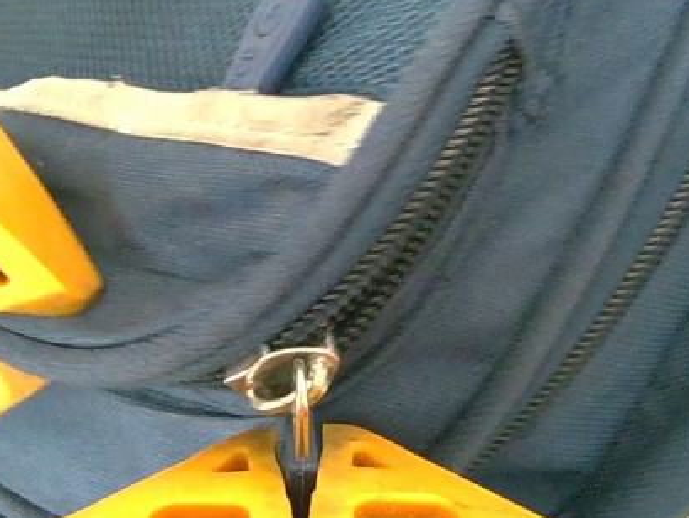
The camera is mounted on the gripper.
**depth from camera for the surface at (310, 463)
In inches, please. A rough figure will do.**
3

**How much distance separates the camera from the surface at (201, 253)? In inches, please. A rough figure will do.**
4

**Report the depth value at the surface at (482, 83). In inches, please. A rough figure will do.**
3

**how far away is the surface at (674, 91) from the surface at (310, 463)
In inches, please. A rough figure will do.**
3

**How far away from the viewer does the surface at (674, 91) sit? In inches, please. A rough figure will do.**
4

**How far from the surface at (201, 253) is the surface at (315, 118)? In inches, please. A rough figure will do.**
1

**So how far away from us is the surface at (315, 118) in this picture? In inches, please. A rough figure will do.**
4

